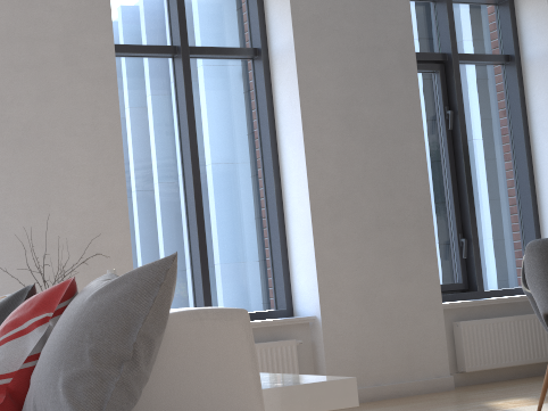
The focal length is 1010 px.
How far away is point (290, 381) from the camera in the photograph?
283cm

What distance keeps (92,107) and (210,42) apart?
1318 mm

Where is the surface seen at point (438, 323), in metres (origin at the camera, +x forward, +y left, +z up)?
(7.18, -1.13, -0.83)

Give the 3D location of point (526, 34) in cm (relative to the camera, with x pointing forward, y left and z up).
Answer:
(827, -197, 134)

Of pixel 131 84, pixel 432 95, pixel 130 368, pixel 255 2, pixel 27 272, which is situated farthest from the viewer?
pixel 432 95

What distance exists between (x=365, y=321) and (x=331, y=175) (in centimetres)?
101

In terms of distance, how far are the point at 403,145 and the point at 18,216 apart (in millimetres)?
2829

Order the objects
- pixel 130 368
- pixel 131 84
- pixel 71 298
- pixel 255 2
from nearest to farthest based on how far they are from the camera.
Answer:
pixel 130 368, pixel 71 298, pixel 131 84, pixel 255 2

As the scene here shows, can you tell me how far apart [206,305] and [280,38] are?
6.27ft

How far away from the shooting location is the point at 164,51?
269 inches

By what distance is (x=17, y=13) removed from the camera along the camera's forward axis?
234 inches

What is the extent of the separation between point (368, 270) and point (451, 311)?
0.86 metres

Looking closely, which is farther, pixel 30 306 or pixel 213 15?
pixel 213 15

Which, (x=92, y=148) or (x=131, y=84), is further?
(x=131, y=84)

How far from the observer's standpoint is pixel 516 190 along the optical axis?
27.3 feet

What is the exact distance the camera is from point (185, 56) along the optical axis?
6.85 meters

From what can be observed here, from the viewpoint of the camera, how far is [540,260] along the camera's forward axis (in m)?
4.54

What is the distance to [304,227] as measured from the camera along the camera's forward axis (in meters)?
6.85

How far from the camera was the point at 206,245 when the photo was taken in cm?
674

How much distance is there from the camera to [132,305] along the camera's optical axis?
2182 mm

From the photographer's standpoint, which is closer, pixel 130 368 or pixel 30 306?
pixel 130 368

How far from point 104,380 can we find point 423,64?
6176 mm

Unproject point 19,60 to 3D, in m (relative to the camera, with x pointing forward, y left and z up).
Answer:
(5.91, 1.51, 0.86)
